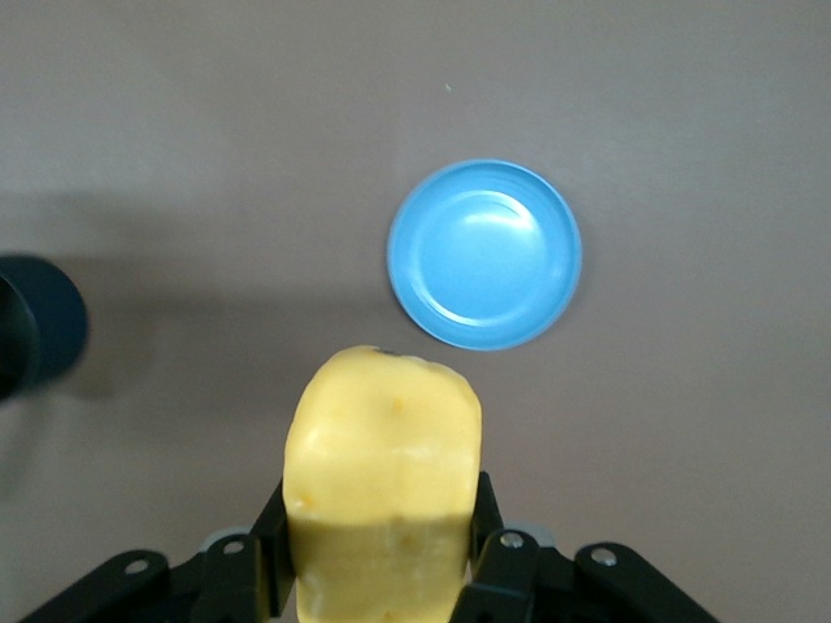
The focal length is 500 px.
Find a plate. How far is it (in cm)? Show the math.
Location: (483, 247)
Endpoints: (387, 255), (581, 255)
Size in pixels = 581 - 387 = 194 px
True size ~ 20.1 cm
Distance from the camera = focal length * true size / size in pixels = 500 * 20.1 / 194 = 51.8 cm
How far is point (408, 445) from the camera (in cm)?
12.7
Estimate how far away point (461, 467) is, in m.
0.130
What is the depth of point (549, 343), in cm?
55.5
